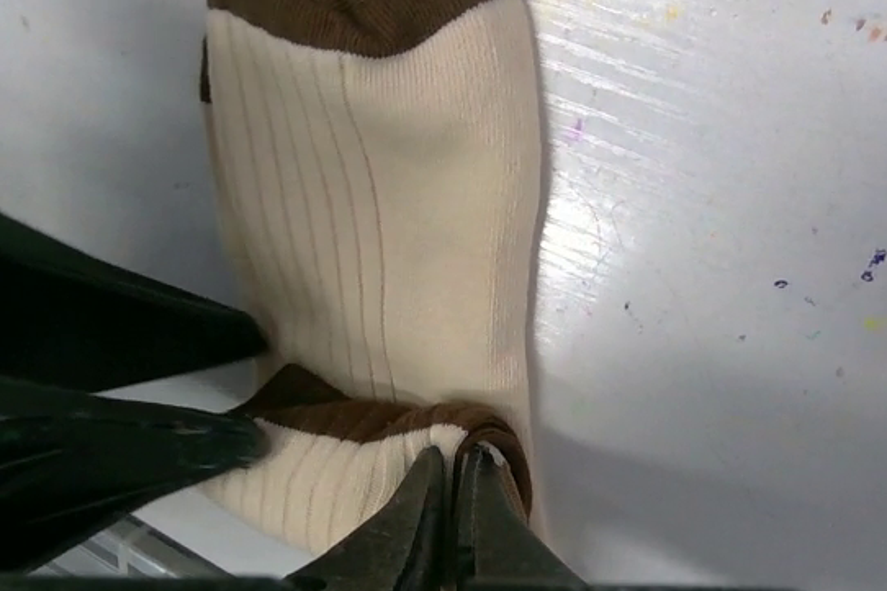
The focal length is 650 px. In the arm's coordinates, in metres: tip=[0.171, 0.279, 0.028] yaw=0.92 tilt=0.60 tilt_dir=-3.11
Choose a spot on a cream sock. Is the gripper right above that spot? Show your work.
Cream sock: pixel (375, 123)
Where the gripper would land: (494, 425)
Error right in the image ~ -0.023 m
Error up in the image ~ 0.073 m
Image right, in the arm's axes = (cos(yaw), sin(yaw)) = (cos(0.92), sin(0.92)) = (0.606, 0.796)
Image up, in the arm's axes = (-sin(yaw), cos(yaw)) = (-0.796, 0.606)
Move = error right * image right + error up * image up = -0.023 * (0.606, 0.796) + 0.073 * (-0.796, 0.606) = (-0.072, 0.026) m
Goal = tip + move = (0.171, 0.279) + (-0.072, 0.026) = (0.099, 0.305) m
Distance to move = sqrt((-0.072)**2 + 0.026**2) = 0.077 m
Lined up (within 0.02 m)? 0.077 >= 0.02, so no
